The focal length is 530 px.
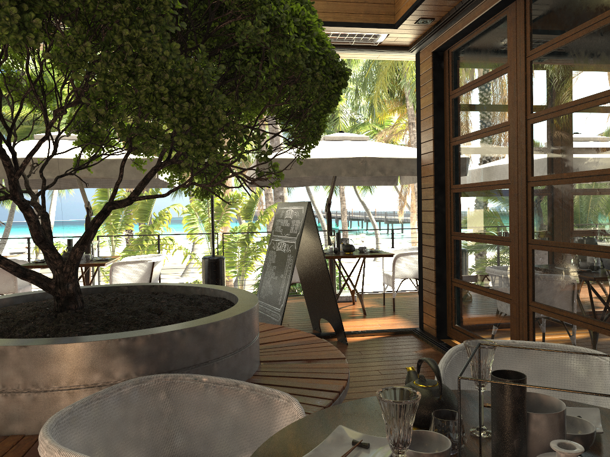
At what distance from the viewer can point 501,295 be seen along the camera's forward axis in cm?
423

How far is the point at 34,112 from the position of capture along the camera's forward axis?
12.0ft

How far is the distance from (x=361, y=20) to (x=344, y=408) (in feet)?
13.3

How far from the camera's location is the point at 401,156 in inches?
228

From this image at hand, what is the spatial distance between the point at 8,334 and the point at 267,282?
126 inches

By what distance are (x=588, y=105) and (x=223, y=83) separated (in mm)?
2225

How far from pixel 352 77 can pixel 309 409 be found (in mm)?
34534

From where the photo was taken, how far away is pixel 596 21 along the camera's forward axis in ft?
10.2

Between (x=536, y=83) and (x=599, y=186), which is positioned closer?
(x=599, y=186)

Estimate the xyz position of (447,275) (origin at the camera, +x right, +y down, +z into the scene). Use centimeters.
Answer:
(140, 57, 522)

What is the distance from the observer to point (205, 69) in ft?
5.50

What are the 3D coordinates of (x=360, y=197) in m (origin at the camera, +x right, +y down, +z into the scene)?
(4.05, -1.50, 38.38)

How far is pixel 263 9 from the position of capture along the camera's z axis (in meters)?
1.81

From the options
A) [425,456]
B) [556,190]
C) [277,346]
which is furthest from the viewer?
[556,190]

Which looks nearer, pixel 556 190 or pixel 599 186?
pixel 599 186

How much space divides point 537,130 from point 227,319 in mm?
2652

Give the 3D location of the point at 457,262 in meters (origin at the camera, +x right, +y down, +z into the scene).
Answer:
(1.45, 0.42, 5.04)

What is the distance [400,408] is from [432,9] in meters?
4.18

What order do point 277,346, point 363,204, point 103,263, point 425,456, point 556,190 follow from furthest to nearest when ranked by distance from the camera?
point 363,204 > point 103,263 > point 556,190 > point 277,346 > point 425,456

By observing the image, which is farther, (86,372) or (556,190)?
(556,190)

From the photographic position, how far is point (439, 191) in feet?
17.1

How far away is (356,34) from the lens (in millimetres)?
5068

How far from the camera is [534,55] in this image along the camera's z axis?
12.2 ft
